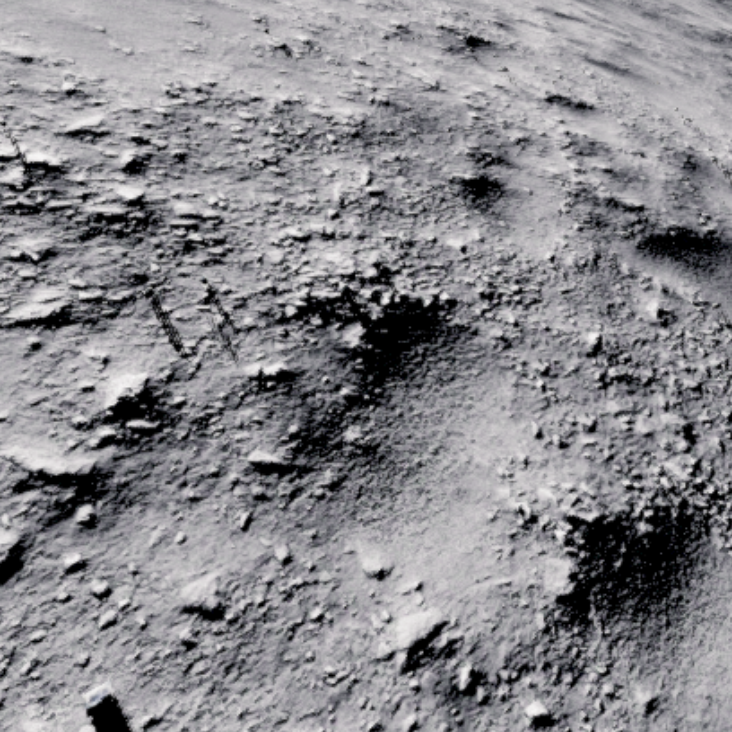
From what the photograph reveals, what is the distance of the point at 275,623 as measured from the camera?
4.17 feet

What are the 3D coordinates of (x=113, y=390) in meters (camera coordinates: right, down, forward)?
(-0.64, 0.07, 1.57)

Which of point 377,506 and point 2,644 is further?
point 377,506

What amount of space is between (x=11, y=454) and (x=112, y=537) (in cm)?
31

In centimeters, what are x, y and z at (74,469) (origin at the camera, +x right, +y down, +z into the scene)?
(-66, 24, 140)

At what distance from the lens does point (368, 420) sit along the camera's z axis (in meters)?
1.72

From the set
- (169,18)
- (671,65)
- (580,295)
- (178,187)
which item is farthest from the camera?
(671,65)

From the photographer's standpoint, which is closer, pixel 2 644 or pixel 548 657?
pixel 2 644

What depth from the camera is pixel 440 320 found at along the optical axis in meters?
2.14

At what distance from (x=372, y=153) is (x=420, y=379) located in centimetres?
148

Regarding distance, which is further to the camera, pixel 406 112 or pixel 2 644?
pixel 406 112

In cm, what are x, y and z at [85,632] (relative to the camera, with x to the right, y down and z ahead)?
(-54, 52, 117)

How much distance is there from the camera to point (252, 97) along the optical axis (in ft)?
9.53

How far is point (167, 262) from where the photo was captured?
1.95m

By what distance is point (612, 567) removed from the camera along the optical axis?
161cm

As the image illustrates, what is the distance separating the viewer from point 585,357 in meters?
2.26

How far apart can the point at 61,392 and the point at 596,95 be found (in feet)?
17.4

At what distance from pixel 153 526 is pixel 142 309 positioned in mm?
707

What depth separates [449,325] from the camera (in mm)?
2135

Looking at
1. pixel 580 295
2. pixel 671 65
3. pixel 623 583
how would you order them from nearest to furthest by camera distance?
pixel 623 583 → pixel 580 295 → pixel 671 65

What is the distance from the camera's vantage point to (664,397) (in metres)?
2.24

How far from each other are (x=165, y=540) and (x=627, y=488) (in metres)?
1.42

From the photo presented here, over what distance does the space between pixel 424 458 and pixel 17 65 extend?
2.25 metres
